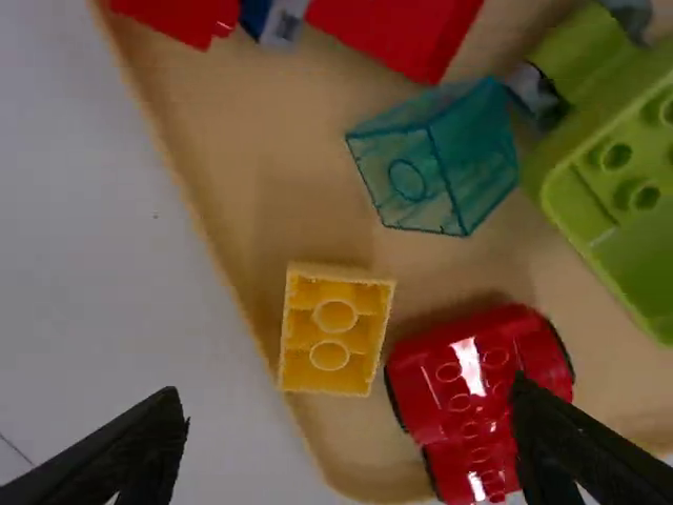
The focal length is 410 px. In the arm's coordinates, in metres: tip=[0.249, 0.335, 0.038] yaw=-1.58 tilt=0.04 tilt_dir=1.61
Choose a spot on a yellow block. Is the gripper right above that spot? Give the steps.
Yellow block: pixel (338, 307)
Where the gripper would land: (352, 310)
Offset right in the image ~ -0.005 m
Offset up in the image ~ 0.000 m
Image right, in the arm's axes = (cos(yaw), sin(yaw)) = (cos(-1.58), sin(-1.58)) = (-0.009, -1.000)
Image up, in the arm's axes = (-sin(yaw), cos(yaw)) = (1.000, -0.009)
Move = offset right * image right + offset up * image up = -0.005 * (-0.009, -1.000) + 0.000 * (1.000, -0.009) = (0.000, 0.005) m
Goal = tip + move = (0.249, 0.335) + (0.000, 0.005) = (0.249, 0.340) m
Length of the move = sqrt(0.000**2 + 0.005**2) = 0.005 m
Lined up (within 0.02 m)? 0.005 < 0.02, so yes
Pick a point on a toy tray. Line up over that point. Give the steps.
Toy tray: pixel (248, 120)
Where the gripper would land: (352, 310)
Offset right in the image ~ -0.032 m
Offset up in the image ~ 0.056 m
Image right, in the arm's axes = (cos(yaw), sin(yaw)) = (cos(-1.58), sin(-1.58)) = (-0.009, -1.000)
Image up, in the arm's axes = (-sin(yaw), cos(yaw)) = (1.000, -0.009)
Move = offset right * image right + offset up * image up = -0.032 * (-0.009, -1.000) + 0.056 * (1.000, -0.009) = (0.056, 0.031) m
Goal = tip + move = (0.249, 0.335) + (0.056, 0.031) = (0.305, 0.366) m
Length of the move = sqrt(0.056**2 + 0.031**2) = 0.064 m
Already lined up (within 0.02 m)? 0.064 >= 0.02, so no
